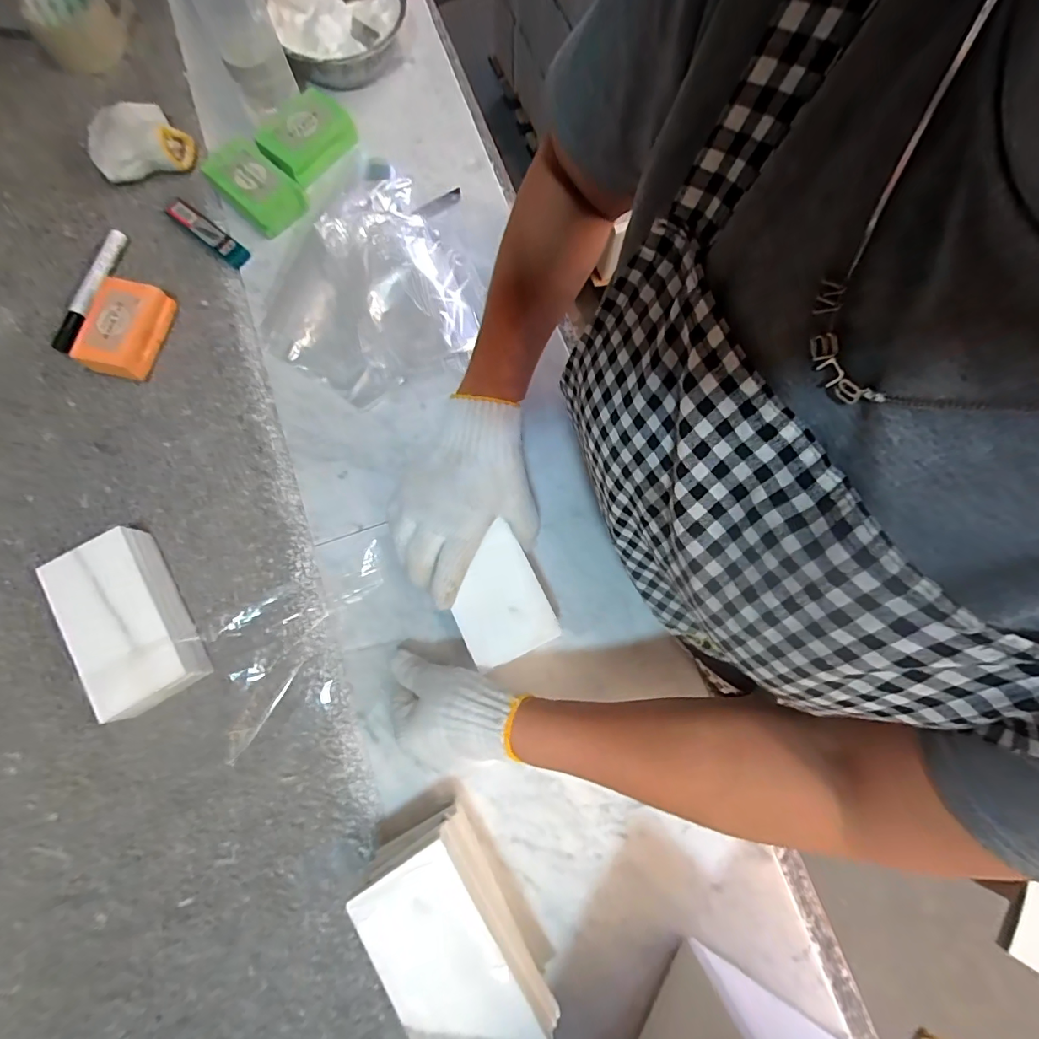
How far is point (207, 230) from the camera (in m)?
0.508
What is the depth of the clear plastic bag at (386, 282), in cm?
48.0
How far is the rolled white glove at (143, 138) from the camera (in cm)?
52.6
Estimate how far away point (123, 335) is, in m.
0.467
